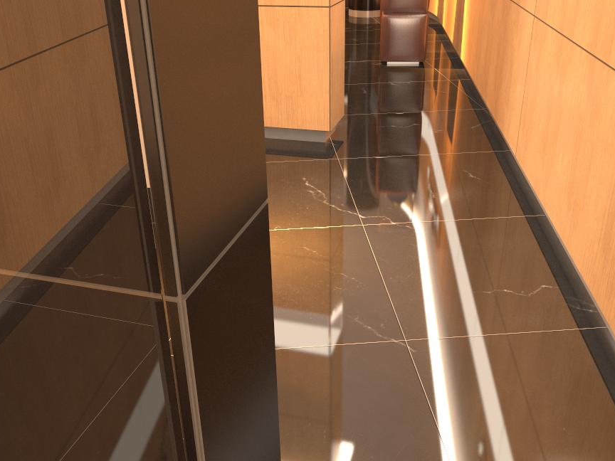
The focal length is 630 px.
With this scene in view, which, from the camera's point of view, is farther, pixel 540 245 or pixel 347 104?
pixel 347 104

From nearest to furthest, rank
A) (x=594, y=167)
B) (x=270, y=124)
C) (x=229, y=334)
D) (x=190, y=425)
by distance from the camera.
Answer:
(x=190, y=425) < (x=229, y=334) < (x=594, y=167) < (x=270, y=124)

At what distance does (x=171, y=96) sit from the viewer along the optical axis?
88 centimetres

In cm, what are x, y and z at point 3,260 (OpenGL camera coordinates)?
(-27, -3, -55)

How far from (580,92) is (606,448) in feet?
4.88

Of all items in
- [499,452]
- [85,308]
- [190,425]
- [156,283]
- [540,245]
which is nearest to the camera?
[85,308]

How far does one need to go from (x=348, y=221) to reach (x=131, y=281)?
2.55 metres

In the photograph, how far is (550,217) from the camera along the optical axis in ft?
10.2

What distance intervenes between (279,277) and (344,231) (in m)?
0.55

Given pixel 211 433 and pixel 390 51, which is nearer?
pixel 211 433

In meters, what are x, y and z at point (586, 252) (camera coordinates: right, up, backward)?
(1.13, -0.09, -2.57)

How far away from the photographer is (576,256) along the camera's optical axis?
2690mm

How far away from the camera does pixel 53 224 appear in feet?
2.08

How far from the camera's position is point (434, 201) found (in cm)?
356

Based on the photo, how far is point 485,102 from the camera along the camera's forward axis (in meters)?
5.30

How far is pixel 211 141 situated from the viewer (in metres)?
1.03

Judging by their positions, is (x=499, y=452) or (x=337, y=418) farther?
(x=337, y=418)

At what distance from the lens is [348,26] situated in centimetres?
902

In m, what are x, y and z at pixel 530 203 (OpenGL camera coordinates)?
(1.24, 0.15, -3.51)

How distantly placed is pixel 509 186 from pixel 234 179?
115 inches

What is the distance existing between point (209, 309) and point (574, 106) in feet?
7.38

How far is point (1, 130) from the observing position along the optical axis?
0.54 meters

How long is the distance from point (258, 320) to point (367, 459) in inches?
30.8
